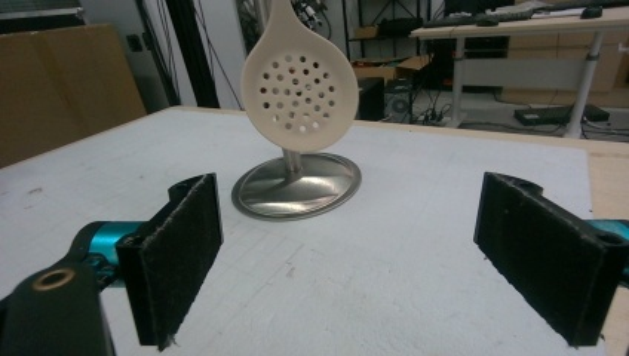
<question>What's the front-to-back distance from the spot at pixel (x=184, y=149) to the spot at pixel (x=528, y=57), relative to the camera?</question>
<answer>1.28 metres</answer>
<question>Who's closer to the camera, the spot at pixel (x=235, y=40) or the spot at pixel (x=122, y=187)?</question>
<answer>The spot at pixel (x=122, y=187)</answer>
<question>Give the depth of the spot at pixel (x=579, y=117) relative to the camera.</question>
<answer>1.56 metres</answer>
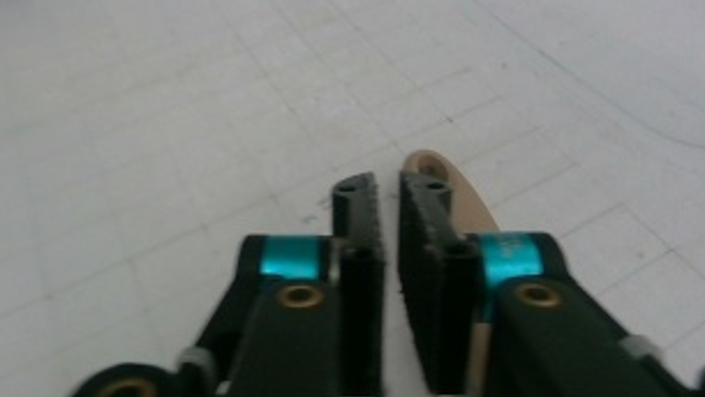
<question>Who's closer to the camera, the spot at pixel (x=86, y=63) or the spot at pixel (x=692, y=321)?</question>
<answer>The spot at pixel (x=692, y=321)</answer>
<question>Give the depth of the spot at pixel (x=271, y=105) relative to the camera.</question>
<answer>0.19 metres</answer>
